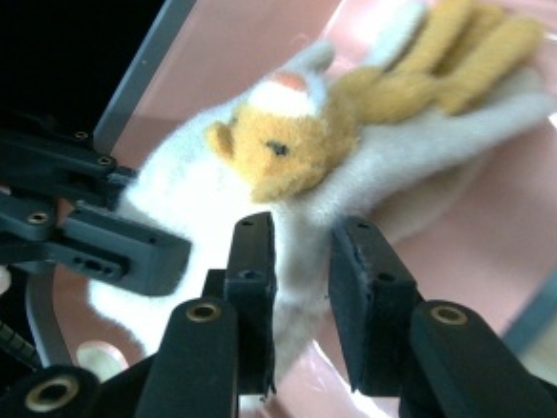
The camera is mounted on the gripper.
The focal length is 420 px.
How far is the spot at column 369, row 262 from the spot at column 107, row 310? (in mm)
about 117mm
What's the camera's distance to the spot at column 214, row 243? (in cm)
about 13.1cm
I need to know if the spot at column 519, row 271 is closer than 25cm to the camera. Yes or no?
yes
